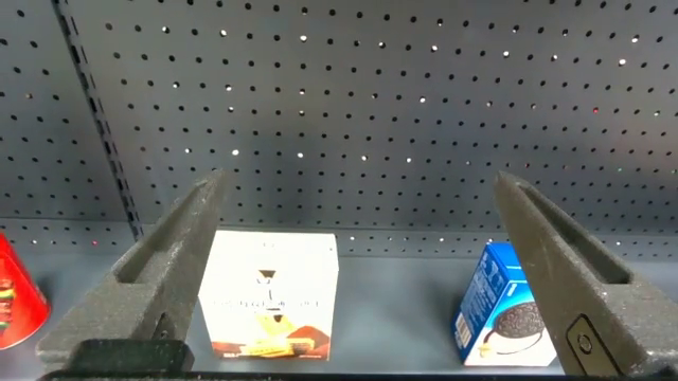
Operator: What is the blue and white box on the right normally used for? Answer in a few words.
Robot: packaging food
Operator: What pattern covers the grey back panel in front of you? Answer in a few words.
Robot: rows of small holes
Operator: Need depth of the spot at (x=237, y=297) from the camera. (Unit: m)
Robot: 0.302m
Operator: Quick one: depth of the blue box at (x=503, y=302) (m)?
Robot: 0.326m
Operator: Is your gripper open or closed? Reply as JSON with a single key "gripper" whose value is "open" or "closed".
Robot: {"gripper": "open"}
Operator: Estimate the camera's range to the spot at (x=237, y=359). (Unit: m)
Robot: 0.365m
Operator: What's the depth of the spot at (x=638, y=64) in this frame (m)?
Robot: 0.356m
